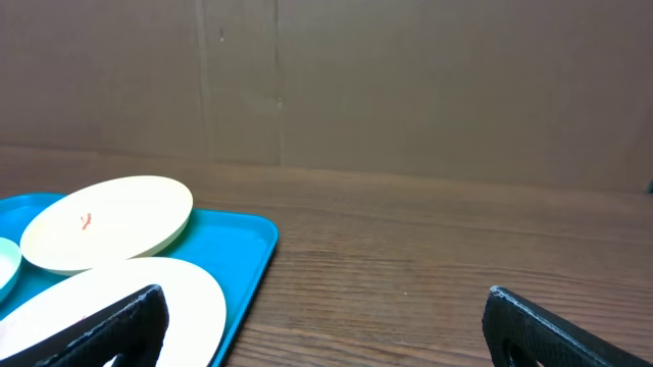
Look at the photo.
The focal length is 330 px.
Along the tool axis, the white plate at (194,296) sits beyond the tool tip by 17.4 centimeters.
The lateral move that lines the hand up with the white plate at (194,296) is 12.7 centimeters to the left.
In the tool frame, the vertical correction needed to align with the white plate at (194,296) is 16.4 centimeters down.
